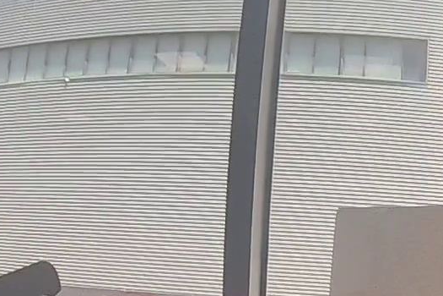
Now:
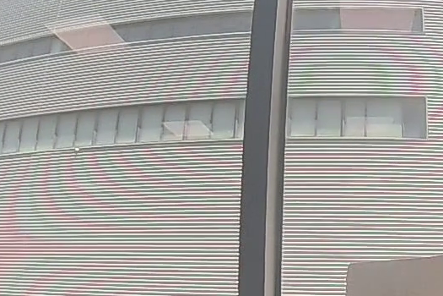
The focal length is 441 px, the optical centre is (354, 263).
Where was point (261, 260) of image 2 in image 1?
[249, 200]
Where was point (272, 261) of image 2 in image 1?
[261, 201]
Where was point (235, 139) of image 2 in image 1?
[228, 73]
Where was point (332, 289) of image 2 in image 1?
[320, 233]
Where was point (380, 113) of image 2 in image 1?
[380, 53]
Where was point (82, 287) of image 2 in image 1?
[64, 224]
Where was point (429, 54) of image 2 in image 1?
out of view
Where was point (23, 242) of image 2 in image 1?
[6, 175]
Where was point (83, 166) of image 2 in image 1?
[69, 97]
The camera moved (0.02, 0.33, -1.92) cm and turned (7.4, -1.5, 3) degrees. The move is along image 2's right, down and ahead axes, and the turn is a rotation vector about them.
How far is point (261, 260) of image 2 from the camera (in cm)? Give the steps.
Match in image 1: (249, 200)
Lens distortion: small
Corrected for the turn = (249, 200) rotated by (-7.4, 1.5, -3) degrees = (260, 263)
Parallax in y = 263 - 260 = 3 px, too small to triangulate
Estimated depth ~ 103.1 cm
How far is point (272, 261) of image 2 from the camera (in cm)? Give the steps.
Match in image 1: (261, 201)
Lens distortion: small
Corrected for the turn = (261, 201) rotated by (-7.4, 1.5, -3) degrees = (272, 263)
Parallax in y = 263 - 261 = 2 px, too small to triangulate
Estimated depth ~ 105.9 cm
